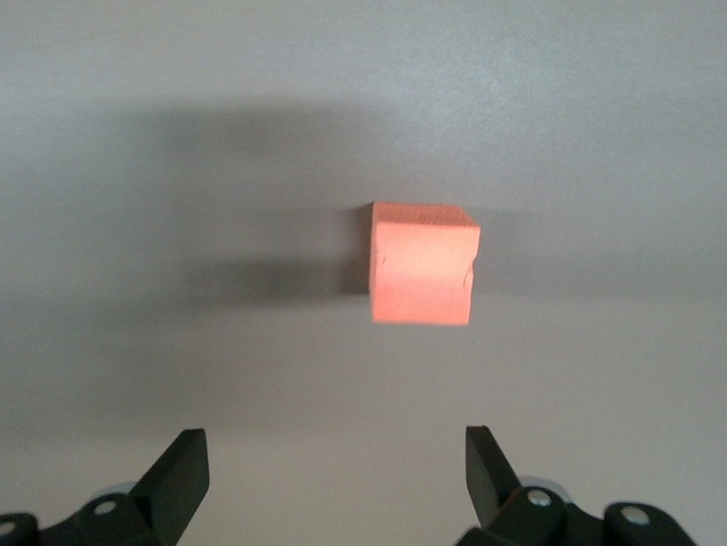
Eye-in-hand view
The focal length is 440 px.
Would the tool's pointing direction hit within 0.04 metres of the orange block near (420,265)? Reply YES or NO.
NO
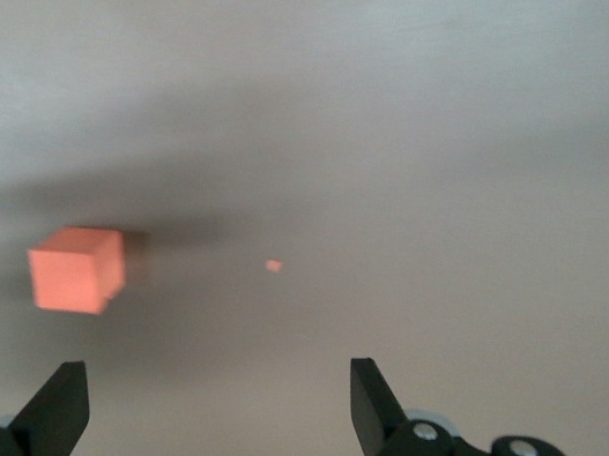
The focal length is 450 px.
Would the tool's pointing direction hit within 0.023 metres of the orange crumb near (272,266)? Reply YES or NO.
NO
